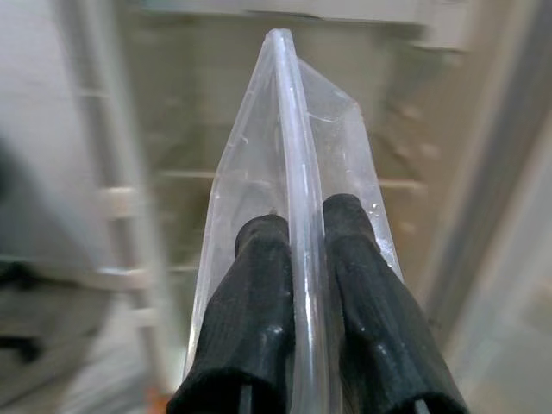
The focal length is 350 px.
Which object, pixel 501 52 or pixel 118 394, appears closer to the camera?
pixel 501 52

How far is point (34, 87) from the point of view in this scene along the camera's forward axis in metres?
0.870

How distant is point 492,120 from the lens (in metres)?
0.406

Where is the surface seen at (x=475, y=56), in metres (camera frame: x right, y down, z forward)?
(0.242, -0.178, 0.425)

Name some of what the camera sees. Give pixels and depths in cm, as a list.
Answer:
- container (290, 129): 9.7 cm

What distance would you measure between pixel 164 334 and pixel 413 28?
566 mm

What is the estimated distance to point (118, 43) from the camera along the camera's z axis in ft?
1.180

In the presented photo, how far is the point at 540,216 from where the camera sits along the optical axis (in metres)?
0.341

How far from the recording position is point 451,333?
46.1 centimetres

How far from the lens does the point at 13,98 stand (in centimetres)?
88.9

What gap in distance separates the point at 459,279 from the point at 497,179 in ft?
0.449

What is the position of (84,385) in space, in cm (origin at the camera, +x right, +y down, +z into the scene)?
(-49.0, 46.5, 90.2)

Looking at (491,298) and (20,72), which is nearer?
(491,298)

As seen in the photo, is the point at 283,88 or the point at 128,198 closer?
the point at 283,88

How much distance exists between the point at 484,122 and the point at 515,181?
8.6cm

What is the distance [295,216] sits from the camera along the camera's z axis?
0.275 feet

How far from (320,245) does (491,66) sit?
1.443ft

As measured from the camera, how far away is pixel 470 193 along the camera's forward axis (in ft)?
1.439
